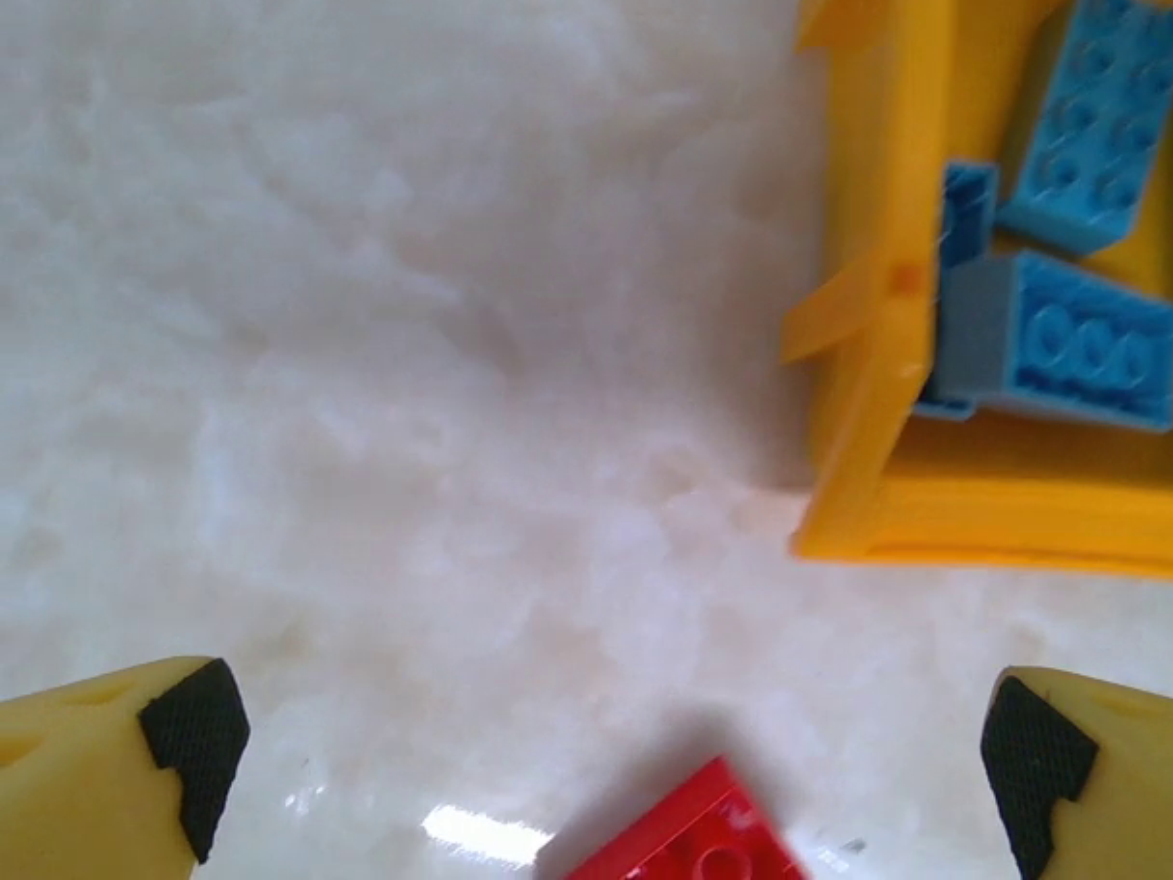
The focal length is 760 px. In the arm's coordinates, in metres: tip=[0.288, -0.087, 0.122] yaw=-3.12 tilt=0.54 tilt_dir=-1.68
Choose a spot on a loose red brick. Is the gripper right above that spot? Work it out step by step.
Loose red brick: pixel (685, 852)
Spot straight below the gripper: (578, 584)
Offset right in the picture ~ 0.026 m
Offset up in the picture ~ -0.063 m
Picture right, in the arm's axes = (cos(yaw), sin(yaw)) = (cos(-3.12), sin(-3.12)) = (-1.000, -0.022)
Picture up, in the arm's axes = (-sin(yaw), cos(yaw)) = (0.022, -1.000)
Move = offset right * picture right + offset up * picture up = 0.026 * (-1.000, -0.022) + (-0.063) * (0.022, -1.000) = (-0.027, 0.062) m
New position = tip + move = (0.288, -0.087) + (-0.027, 0.062) = (0.261, -0.025) m
Length of the move = sqrt((-0.027)**2 + 0.062**2) = 0.068 m
Lined up (within 0.02 m)? 0.068 >= 0.02, so no
